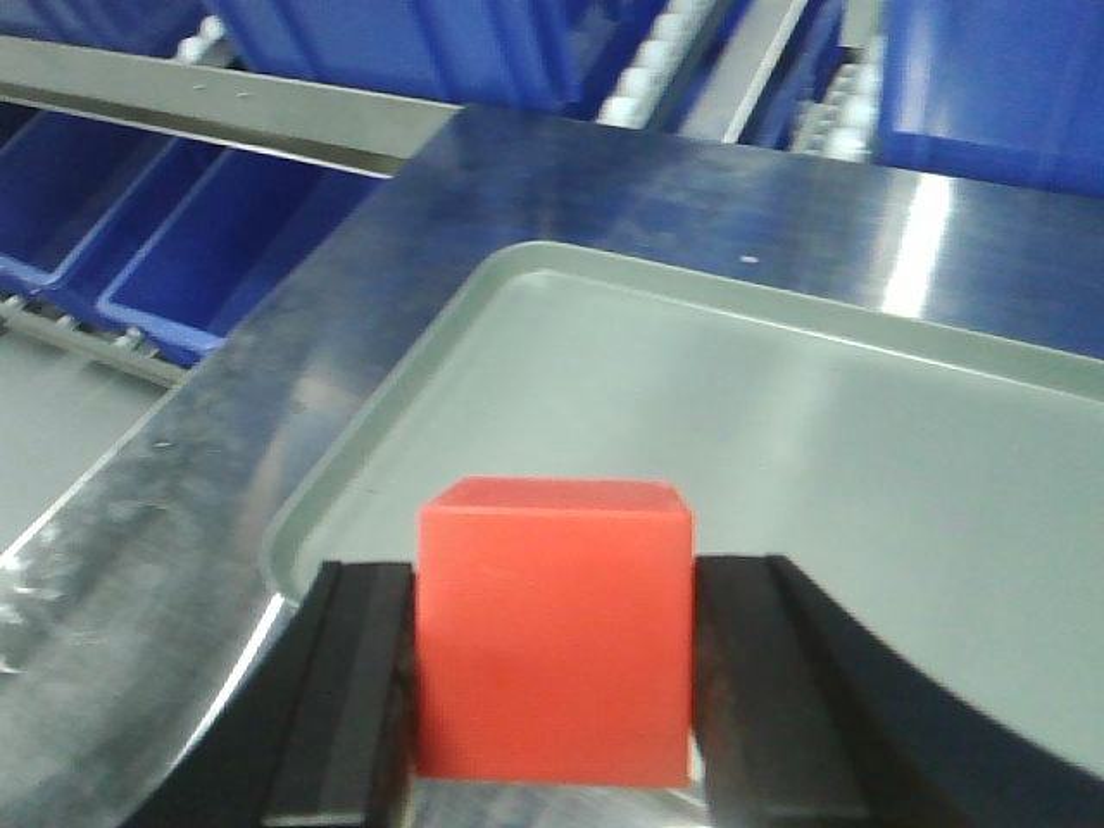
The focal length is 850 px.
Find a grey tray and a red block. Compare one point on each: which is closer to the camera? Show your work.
Grey tray: at (830, 449), depth ≈ 37.2 cm
Red block: at (554, 628), depth ≈ 10.0 cm
Depths: 10.0 < 37.2
Answer: red block
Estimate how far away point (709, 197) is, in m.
0.503
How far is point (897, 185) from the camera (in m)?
0.481
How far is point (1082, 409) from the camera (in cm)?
35.5
